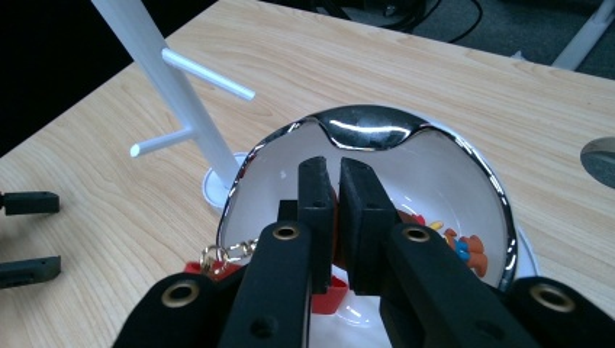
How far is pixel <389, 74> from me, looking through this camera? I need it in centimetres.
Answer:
32 cm
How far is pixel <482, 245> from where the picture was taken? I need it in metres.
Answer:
0.11 m
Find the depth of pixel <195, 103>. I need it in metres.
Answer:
0.20 m
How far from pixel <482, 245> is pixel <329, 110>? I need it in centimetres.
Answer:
8 cm
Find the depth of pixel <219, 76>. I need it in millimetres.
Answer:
175 mm
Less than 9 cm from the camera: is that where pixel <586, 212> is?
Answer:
nope
